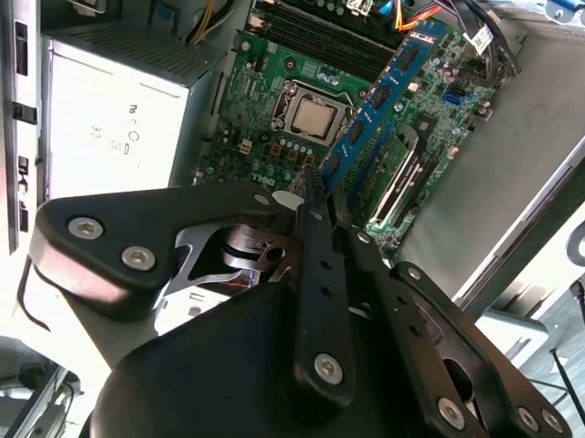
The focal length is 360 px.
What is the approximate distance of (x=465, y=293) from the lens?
0.280 metres

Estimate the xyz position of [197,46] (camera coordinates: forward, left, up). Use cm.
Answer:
(31.7, 8.2, 15.0)

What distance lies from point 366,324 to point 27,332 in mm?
81

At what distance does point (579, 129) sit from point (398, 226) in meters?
0.207

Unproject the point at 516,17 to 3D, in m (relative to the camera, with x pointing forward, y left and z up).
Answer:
(0.270, -0.170, 0.150)

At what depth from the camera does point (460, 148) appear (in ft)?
1.231

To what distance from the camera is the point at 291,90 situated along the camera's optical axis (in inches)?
13.59

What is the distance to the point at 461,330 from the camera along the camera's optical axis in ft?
0.345

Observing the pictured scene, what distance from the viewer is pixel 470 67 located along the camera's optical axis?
13.06 inches

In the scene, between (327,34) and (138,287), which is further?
(327,34)

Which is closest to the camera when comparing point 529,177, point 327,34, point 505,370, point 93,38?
point 505,370

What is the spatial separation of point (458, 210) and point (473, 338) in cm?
27.4

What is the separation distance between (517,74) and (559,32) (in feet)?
0.233

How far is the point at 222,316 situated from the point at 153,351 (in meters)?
0.017

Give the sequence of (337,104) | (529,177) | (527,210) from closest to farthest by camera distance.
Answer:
(527,210) → (529,177) → (337,104)

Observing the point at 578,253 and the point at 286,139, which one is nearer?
the point at 286,139

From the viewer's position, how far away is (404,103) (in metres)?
0.354

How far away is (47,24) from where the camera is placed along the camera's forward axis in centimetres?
19.5

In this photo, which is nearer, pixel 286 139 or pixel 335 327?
pixel 335 327

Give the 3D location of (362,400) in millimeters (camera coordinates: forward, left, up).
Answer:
(71, -14, -36)

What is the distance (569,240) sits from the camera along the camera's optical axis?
1.491 feet

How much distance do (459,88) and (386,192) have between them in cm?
12.7

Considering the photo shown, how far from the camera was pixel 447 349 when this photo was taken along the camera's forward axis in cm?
10.4
